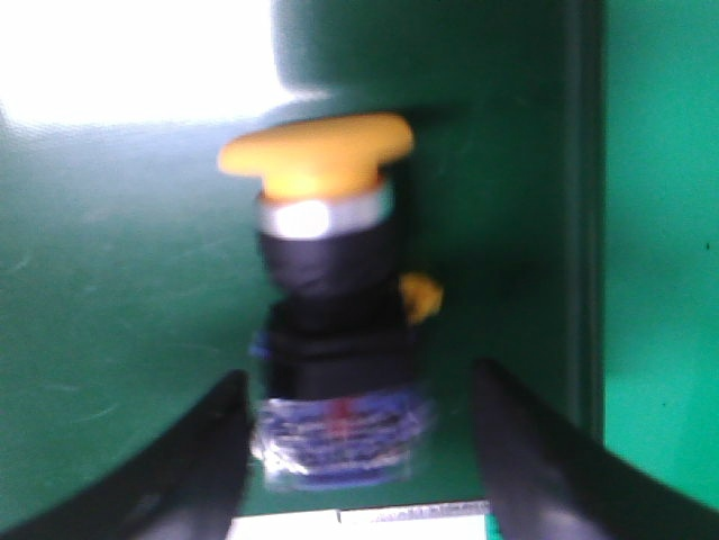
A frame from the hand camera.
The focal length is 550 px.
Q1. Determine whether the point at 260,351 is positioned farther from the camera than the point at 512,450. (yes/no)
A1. Yes

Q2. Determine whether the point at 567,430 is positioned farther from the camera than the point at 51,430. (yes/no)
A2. No

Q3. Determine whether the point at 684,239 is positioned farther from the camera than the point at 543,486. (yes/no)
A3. Yes

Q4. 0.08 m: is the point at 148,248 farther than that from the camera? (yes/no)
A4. Yes

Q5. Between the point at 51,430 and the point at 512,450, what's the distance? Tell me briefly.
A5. The distance is about 0.129 m.

